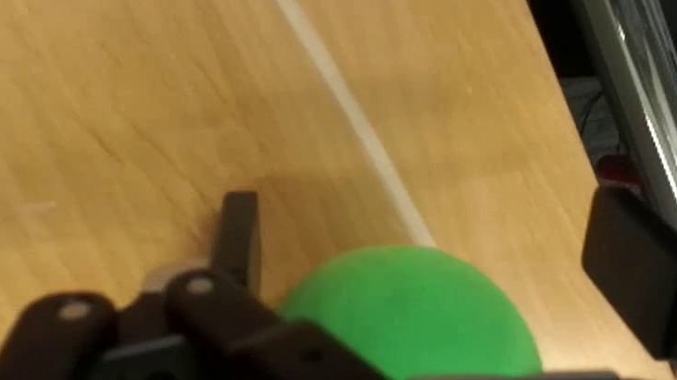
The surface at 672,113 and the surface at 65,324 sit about 27.7 centimetres from each other.
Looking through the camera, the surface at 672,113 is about 29.8 centimetres away.
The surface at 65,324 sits 10.0 centimetres from the camera.
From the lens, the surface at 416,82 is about 18.8 centimetres away.
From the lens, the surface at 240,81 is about 17.0 centimetres away.
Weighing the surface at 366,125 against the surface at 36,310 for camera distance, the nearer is the surface at 36,310.
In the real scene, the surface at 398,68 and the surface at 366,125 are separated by 1.8 centimetres, point to point.
